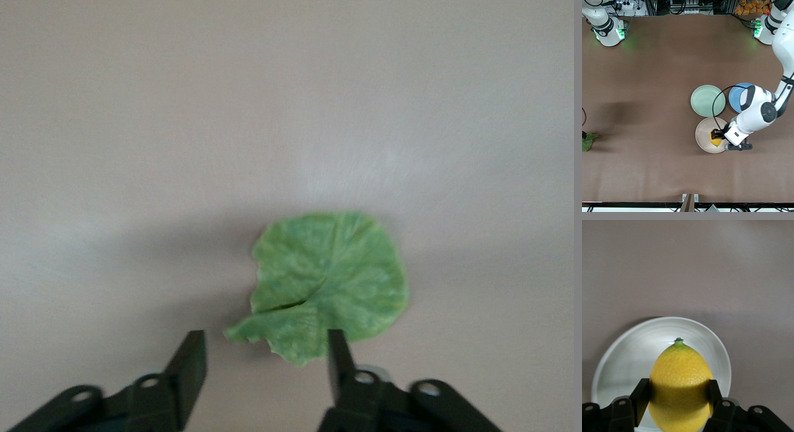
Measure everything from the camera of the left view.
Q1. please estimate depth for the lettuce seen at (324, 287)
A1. 27cm

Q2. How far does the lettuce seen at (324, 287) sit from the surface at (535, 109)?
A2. 21cm

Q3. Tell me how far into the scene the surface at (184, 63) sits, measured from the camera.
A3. 27cm

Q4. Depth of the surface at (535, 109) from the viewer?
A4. 26cm

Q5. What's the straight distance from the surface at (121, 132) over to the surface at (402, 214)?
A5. 23cm

